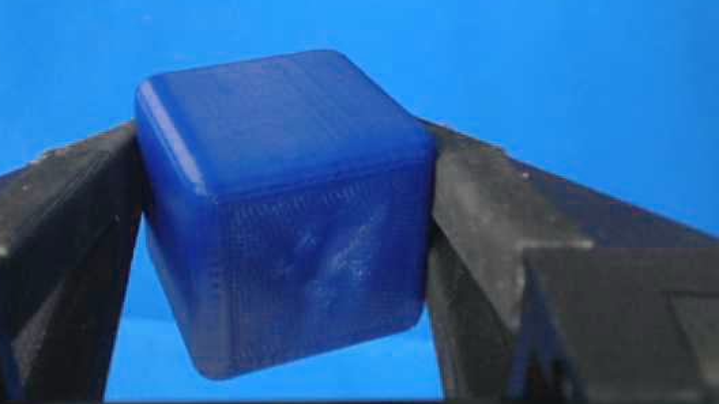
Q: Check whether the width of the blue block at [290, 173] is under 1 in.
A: No.
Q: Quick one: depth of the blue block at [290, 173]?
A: 4.9 in.
